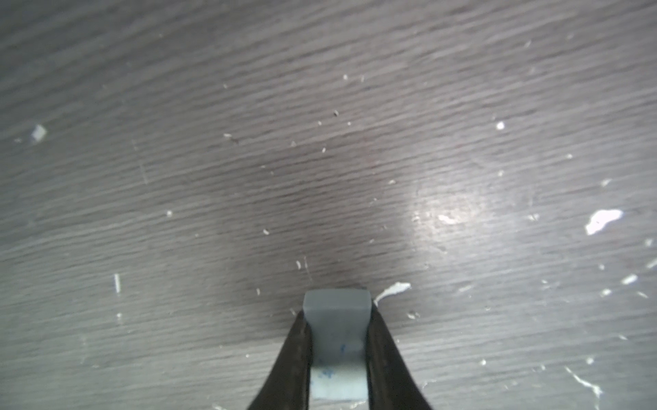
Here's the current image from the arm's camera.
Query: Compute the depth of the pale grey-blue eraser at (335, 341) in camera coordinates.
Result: Looks like 3.3 in.
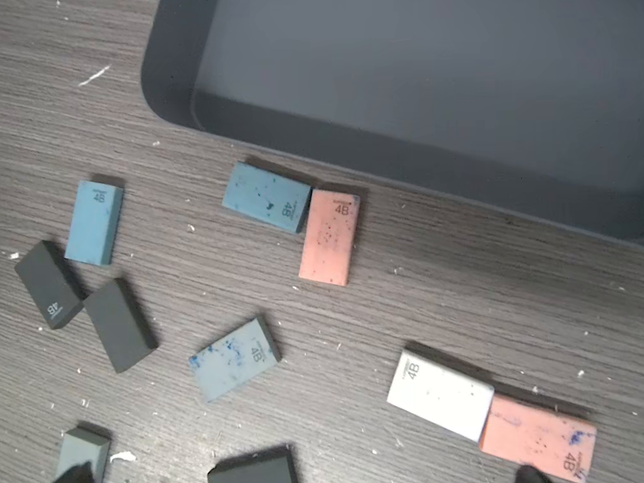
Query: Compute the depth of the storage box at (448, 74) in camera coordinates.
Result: Looks like 8.8 in.
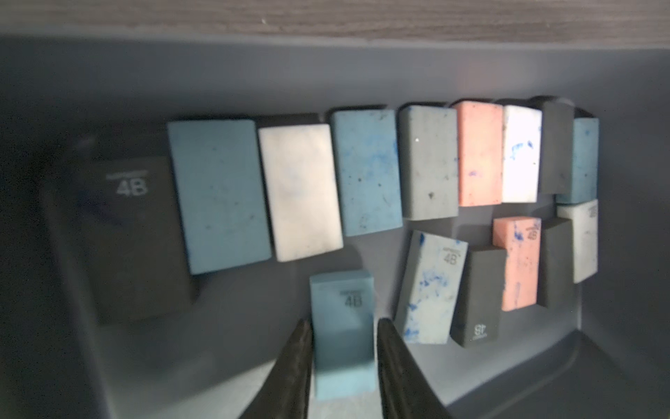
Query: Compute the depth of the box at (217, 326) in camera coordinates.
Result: Looks like 3.4 in.
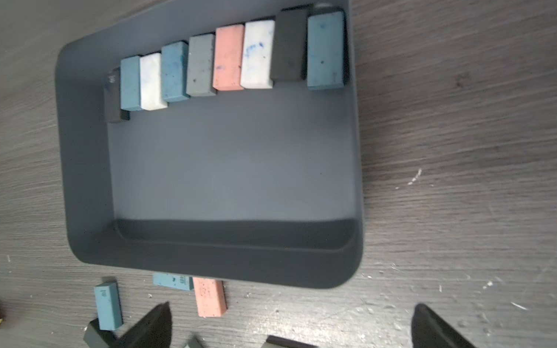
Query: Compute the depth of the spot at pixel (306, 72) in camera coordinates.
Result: Looks like 7.1 in.
